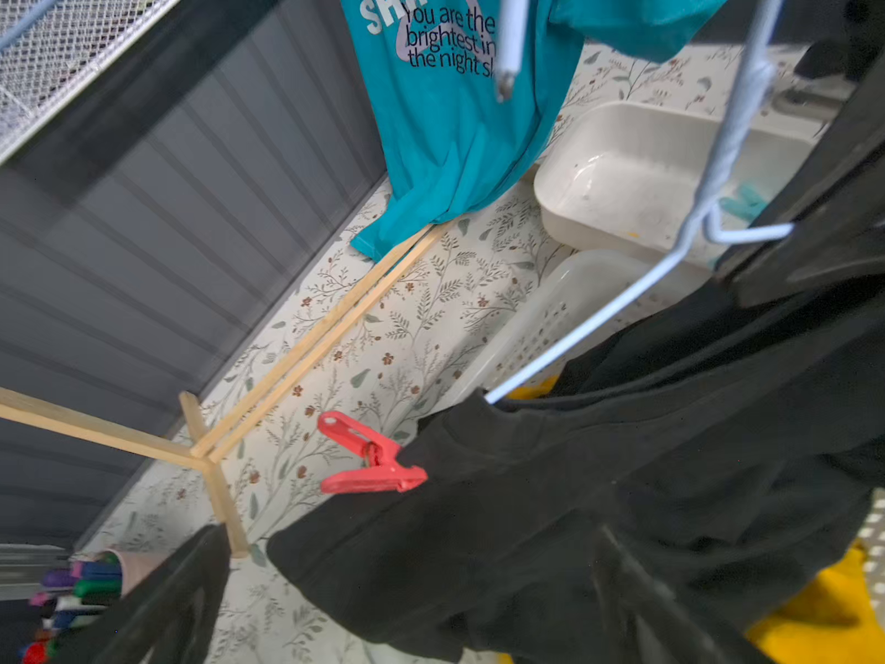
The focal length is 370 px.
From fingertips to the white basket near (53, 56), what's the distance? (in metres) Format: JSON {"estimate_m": 0.409}
